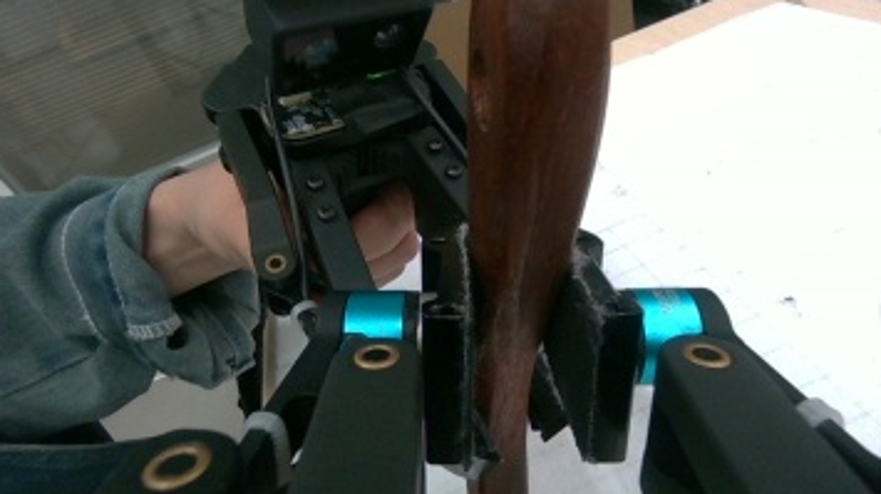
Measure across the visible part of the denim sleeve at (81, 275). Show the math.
Real span ≈ 13.0 cm
Endpoints: (70, 183), (98, 417)
Span in the image = √((98 - 70)² + (417 - 183)²) = 236 px
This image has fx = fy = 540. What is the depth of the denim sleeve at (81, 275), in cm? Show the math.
Distance from the camera = focal length × real span / span in the image = 540 × 13.0 / 236 = 29.7 cm
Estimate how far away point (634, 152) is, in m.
0.383
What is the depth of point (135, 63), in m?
2.211
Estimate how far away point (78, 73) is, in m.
2.132
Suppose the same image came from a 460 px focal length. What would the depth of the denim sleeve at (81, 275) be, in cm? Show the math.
Distance from the camera = focal length × real span / span in the image = 460 × 13.0 / 236 = 25.3 cm
